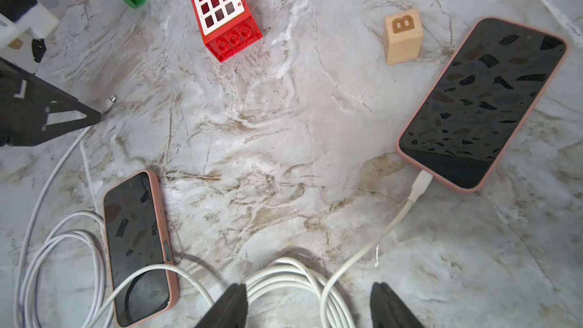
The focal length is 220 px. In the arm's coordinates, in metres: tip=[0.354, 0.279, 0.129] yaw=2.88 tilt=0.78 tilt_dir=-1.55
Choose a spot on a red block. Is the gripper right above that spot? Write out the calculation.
Red block: at (228, 27)
Spot straight below the gripper: (339, 269)
Offset right in the image ≈ -0.119 m
Offset up in the image ≈ 0.235 m
Image right, in the arm's axes = (cos(yaw), sin(yaw)) = (cos(2.88), sin(2.88)) = (-0.966, 0.259)
Image up, in the arm's axes = (-sin(yaw), cos(yaw)) = (-0.259, -0.966)
Move = offset right × image right + offset up × image up = -0.119 × (-0.966, 0.259) + 0.235 × (-0.259, -0.966) = (0.054, -0.258) m
New position = tip + move = (0.354, 0.279) + (0.054, -0.258) = (0.408, 0.021) m
Length of the move = √(0.054² + (-0.258)²) = 0.264 m
Lined up (within 0.02 m)? 0.264 ≥ 0.02, so no
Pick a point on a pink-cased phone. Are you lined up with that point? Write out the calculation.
Pink-cased phone: at (409, 159)
Spot straight below the gripper: (339, 269)
Offset right in the image ≈ 0.062 m
Offset up in the image ≈ 0.085 m
Image right, in the arm's axes = (cos(yaw), sin(yaw)) = (cos(2.88), sin(2.88)) = (-0.966, 0.259)
Image up, in the arm's axes = (-sin(yaw), cos(yaw)) = (-0.259, -0.966)
Move = offset right × image right + offset up × image up = 0.062 × (-0.966, 0.259) + 0.085 × (-0.259, -0.966) = (-0.082, -0.066) m
New position = tip + move = (0.354, 0.279) + (-0.082, -0.066) = (0.272, 0.213) m
Length of the move = √((-0.082)² + (-0.066)²) = 0.105 m
Lined up (within 0.02 m)? 0.105 ≥ 0.02, so no
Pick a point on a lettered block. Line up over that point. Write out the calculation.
Lettered block: at (403, 36)
Spot straight below the gripper: (339, 269)
Offset right in the image ≈ 0.064 m
Offset up in the image ≈ 0.186 m
Image right, in the arm's axes = (cos(yaw), sin(yaw)) = (cos(2.88), sin(2.88)) = (-0.966, 0.259)
Image up, in the arm's axes = (-sin(yaw), cos(yaw)) = (-0.259, -0.966)
Move = offset right × image right + offset up × image up = 0.064 × (-0.966, 0.259) + 0.186 × (-0.259, -0.966) = (-0.110, -0.163) m
New position = tip + move = (0.354, 0.279) + (-0.110, -0.163) = (0.244, 0.116) m
Length of the move = √((-0.110)² + (-0.163)²) = 0.197 m
Lined up before the move (within 0.02 m)? 0.197 ≥ 0.02, so no
